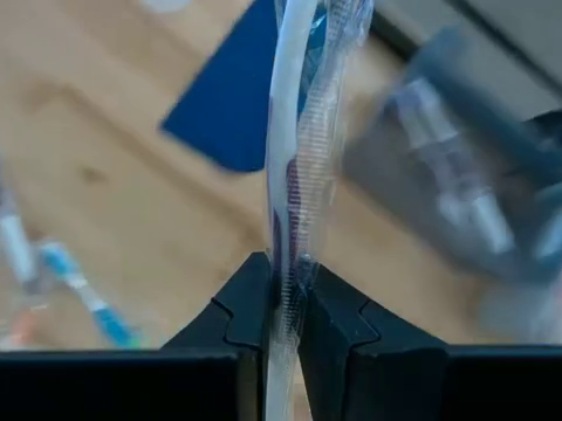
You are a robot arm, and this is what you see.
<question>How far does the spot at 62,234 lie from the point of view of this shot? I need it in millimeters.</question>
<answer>The camera is 289 millimeters from the spot at 62,234.</answer>
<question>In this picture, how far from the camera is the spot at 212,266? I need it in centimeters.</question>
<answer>It's 32.0 centimeters away.</answer>
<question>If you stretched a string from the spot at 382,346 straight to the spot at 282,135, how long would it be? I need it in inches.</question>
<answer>The distance is about 2.4 inches.</answer>
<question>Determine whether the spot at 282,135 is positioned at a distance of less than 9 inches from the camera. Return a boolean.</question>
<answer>true</answer>
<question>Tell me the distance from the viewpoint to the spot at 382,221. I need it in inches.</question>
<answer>14.5 inches.</answer>
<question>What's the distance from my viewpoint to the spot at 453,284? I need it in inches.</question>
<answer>Maybe 15.0 inches.</answer>
